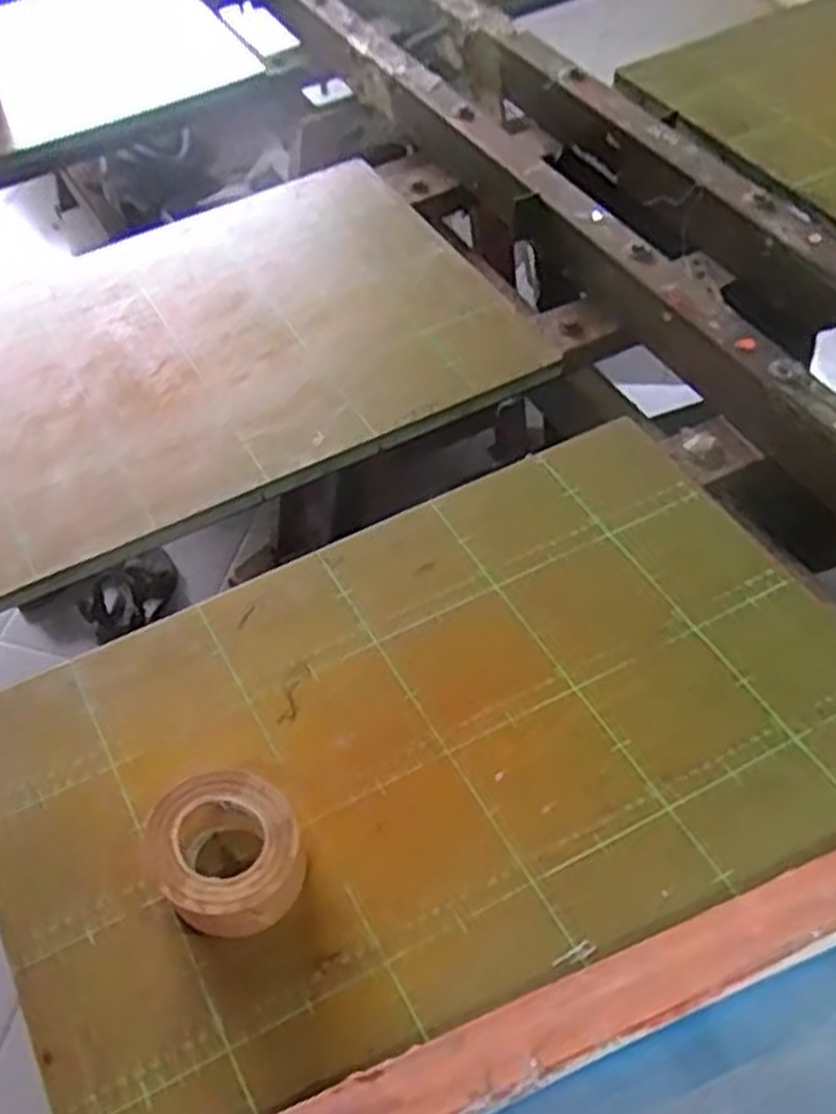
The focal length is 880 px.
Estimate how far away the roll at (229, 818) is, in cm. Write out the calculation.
Edge pixels: (225, 770), (225, 938)
Real size: about 10.2 cm
Apparent size = 938 - 770 = 168 px
Depth = focal length * real size / apparent size = 880 * 10.2 / 168 = 53.4 cm
